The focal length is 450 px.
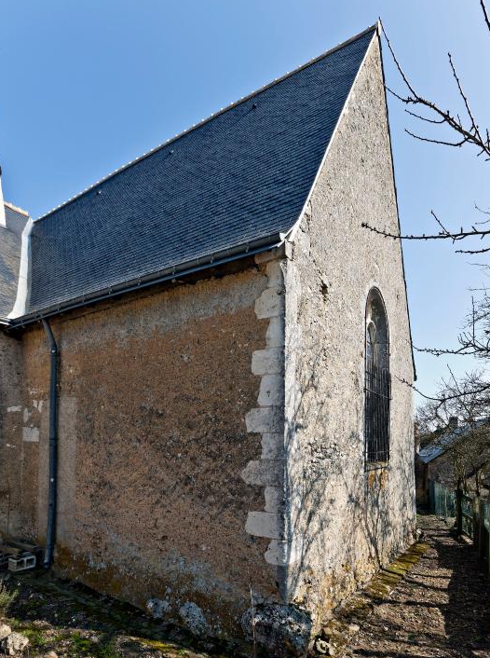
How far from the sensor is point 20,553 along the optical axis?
6.30m

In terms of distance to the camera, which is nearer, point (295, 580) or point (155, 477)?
point (295, 580)

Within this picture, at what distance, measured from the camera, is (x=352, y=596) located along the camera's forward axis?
18.2 ft

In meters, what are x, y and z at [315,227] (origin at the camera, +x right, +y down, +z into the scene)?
(0.81, -1.17, 5.29)

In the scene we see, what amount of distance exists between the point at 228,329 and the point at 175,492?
1900 mm

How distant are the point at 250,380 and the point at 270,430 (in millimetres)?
542

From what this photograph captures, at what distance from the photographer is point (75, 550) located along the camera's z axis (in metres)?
5.98

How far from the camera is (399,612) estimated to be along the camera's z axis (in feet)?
17.6

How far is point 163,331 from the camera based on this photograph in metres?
5.41

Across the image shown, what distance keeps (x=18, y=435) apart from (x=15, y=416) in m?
0.32

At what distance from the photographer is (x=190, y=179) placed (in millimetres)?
7884

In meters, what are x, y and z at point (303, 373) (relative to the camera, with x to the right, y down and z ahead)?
(0.61, 0.46, 4.73)

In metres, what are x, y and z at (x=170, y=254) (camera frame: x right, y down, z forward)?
(-0.96, -0.96, 5.89)

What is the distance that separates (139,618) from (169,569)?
23.6 inches

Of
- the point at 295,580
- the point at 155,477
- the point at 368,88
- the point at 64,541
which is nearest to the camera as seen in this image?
the point at 295,580

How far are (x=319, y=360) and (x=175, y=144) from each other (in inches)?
274

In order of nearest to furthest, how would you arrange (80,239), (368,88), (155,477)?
(155,477)
(368,88)
(80,239)

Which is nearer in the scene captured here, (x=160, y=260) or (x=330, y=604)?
(x=330, y=604)

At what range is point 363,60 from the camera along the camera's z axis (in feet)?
23.9

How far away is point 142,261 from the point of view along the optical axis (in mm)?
6323

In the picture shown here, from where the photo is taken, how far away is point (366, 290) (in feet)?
23.2

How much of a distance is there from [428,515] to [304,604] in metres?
13.7

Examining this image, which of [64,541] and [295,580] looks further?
[64,541]
